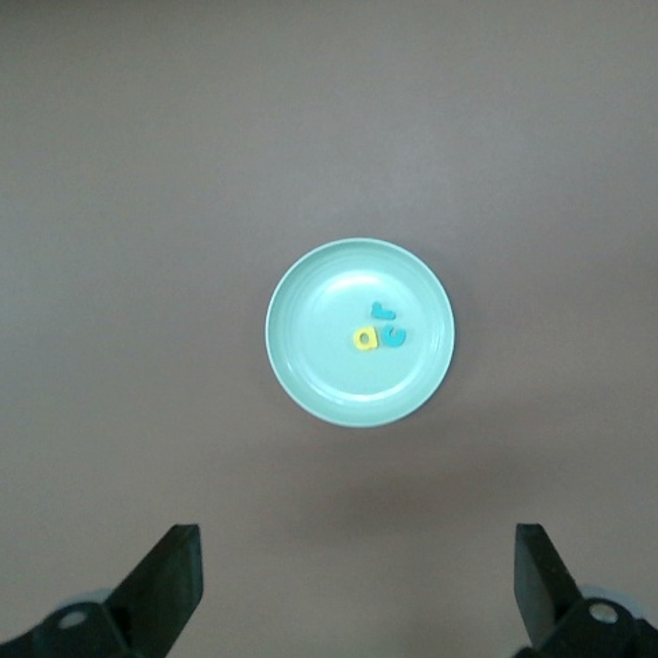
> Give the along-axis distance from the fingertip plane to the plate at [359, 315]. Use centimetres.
41.3 centimetres
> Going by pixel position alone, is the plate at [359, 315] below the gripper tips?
no
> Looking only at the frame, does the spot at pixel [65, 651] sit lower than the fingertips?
yes
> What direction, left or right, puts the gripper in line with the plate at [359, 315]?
left
